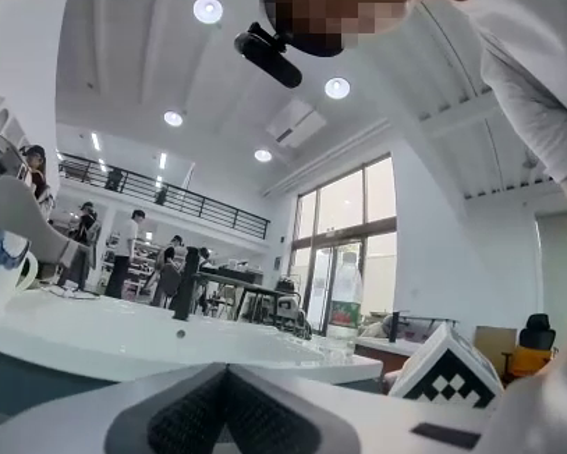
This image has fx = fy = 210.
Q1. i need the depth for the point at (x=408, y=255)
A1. The camera is 3.72 meters from the point at (x=408, y=255).

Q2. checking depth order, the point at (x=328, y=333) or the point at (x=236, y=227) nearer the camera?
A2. The point at (x=328, y=333) is the nearer one.

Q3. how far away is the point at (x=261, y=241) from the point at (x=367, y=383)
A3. I get 6.75 meters.

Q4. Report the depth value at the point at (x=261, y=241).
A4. That's 7.04 meters.

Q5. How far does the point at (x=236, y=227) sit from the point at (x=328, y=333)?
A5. roughly 6.65 meters

